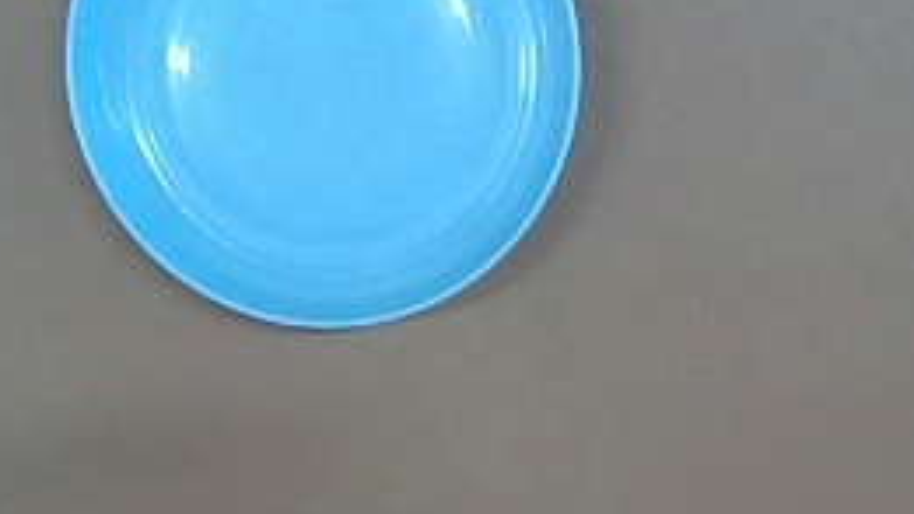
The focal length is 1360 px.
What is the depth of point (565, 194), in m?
0.55
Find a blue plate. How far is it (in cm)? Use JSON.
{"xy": [327, 22], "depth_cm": 53.0}
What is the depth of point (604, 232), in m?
0.55
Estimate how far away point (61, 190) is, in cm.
55.2
